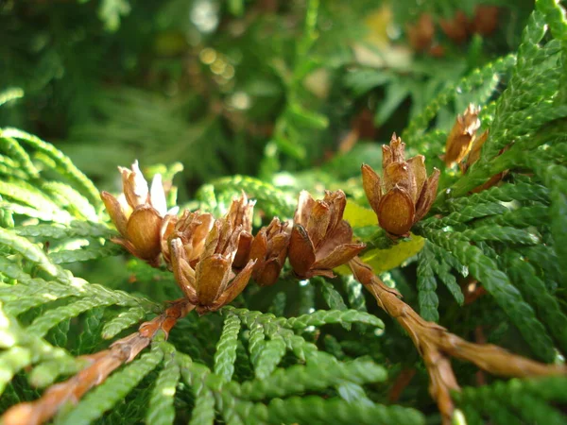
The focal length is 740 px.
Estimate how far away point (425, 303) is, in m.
0.081
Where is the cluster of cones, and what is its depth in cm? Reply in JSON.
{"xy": [263, 253], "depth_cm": 8.2}
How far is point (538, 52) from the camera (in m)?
0.082
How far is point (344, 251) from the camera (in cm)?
8.0
